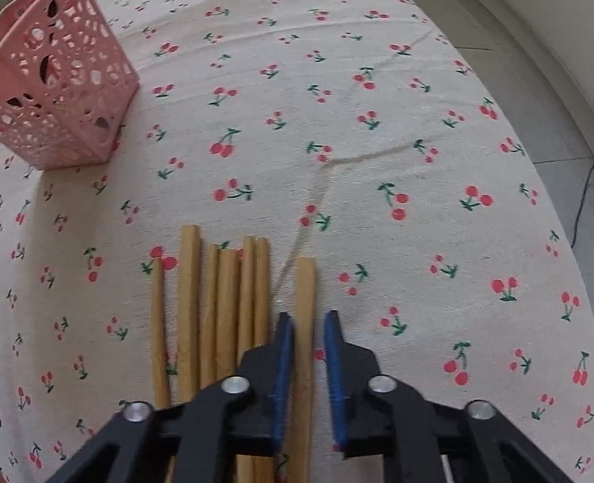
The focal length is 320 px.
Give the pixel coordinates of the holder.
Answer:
[50,90]

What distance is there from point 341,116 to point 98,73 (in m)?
0.138

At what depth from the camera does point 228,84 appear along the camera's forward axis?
0.168 metres

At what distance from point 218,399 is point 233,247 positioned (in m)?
0.076

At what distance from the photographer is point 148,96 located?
171mm

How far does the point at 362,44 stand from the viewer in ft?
0.567

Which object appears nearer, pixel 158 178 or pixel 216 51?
pixel 158 178

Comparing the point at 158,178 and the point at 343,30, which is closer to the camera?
the point at 158,178

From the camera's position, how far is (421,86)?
0.523ft

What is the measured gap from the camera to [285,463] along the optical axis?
0.351 ft

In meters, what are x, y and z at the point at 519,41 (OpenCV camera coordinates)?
(0.529, -0.487, 0.518)

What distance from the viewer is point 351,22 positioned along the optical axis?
181mm

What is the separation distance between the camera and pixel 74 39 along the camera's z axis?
0.106 m

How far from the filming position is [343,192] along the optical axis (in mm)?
142

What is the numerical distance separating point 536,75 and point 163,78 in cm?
75.0

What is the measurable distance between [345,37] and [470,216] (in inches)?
5.38

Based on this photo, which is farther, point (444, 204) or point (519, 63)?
point (519, 63)

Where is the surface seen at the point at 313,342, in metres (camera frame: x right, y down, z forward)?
(0.006, 0.040, 0.122)
